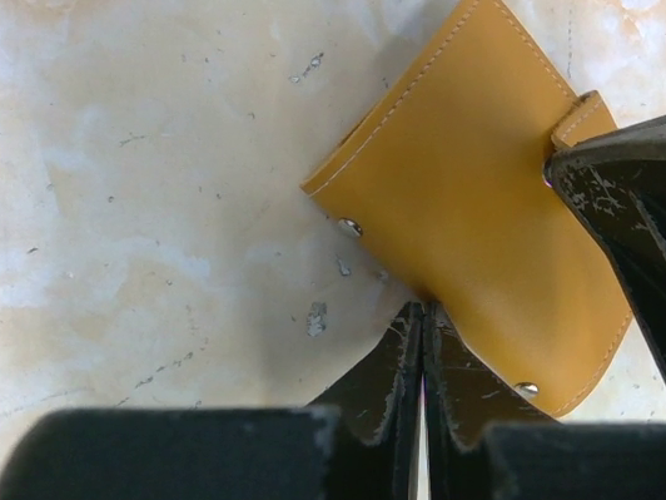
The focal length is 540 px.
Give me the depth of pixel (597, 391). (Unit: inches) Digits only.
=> 6.9
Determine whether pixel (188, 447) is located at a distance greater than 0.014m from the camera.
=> yep
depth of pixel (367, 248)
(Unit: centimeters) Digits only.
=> 14.6
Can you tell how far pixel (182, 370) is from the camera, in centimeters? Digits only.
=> 13.5
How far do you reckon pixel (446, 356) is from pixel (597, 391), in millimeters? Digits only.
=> 104
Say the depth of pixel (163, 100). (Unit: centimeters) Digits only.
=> 13.1
